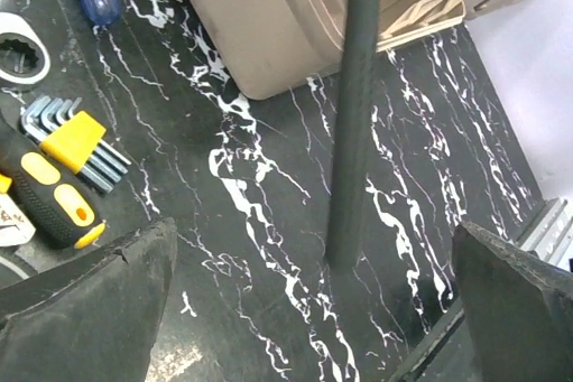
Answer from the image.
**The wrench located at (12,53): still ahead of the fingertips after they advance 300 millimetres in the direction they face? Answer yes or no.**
No.

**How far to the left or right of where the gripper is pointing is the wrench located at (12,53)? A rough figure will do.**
It's 163 millimetres left.

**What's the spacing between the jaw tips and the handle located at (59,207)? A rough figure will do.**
My estimate: 144 millimetres.

